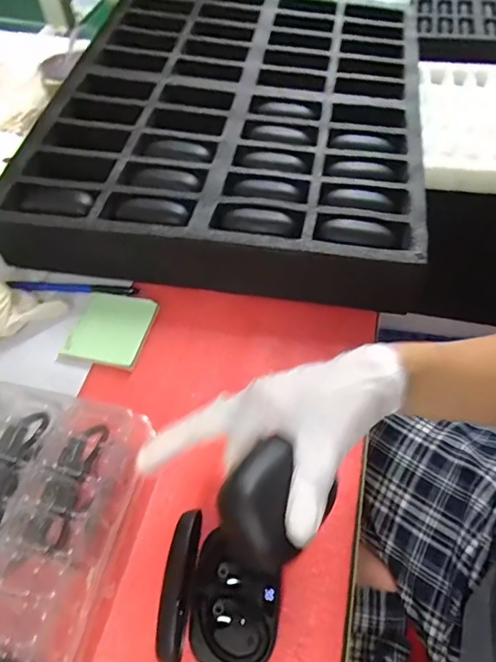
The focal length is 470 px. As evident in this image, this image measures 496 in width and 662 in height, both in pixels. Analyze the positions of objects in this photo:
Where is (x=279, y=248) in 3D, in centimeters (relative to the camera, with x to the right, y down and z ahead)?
(3.0, -7.8, 44.0)

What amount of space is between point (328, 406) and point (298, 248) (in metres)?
0.195

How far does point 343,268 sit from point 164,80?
367 mm

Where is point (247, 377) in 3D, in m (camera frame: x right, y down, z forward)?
(0.000, 0.044, 0.450)

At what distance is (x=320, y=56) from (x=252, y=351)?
0.468 m

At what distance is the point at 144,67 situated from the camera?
63.3cm

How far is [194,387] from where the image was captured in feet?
1.464

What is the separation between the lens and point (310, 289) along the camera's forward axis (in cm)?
47.2

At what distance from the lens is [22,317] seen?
0.483 m

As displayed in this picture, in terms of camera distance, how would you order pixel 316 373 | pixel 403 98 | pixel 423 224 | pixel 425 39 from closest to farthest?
pixel 316 373, pixel 423 224, pixel 403 98, pixel 425 39

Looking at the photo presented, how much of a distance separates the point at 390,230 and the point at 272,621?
0.347 metres

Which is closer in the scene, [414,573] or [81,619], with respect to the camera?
[81,619]

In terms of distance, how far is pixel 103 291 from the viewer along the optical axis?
516 mm

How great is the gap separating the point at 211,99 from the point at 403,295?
13.85 inches

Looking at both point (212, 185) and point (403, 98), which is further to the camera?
point (403, 98)

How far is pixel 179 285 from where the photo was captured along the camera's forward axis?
509 millimetres

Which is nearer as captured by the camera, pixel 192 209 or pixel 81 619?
pixel 81 619

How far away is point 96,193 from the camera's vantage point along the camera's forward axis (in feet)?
1.629

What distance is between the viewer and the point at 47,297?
1.665ft

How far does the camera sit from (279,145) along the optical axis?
541 millimetres

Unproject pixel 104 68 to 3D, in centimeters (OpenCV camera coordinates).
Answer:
(-18.9, -34.6, 61.9)

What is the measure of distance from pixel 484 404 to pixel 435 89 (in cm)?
113.2

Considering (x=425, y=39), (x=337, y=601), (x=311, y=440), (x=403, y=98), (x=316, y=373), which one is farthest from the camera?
(x=425, y=39)
